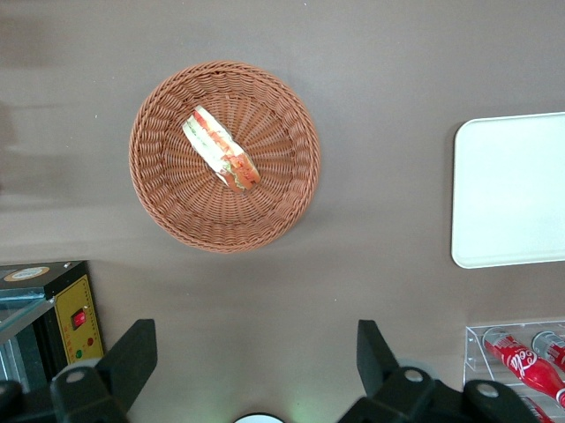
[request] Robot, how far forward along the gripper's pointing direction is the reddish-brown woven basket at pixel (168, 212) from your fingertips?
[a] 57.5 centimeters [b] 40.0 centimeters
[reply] b
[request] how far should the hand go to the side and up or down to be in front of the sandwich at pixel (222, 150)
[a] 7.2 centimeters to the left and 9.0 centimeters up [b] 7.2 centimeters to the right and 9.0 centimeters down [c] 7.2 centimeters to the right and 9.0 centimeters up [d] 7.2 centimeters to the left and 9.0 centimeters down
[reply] a
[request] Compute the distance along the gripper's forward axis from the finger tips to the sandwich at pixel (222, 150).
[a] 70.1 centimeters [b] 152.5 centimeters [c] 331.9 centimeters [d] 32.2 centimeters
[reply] d
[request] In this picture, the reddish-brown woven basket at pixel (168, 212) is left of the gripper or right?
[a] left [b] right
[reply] a
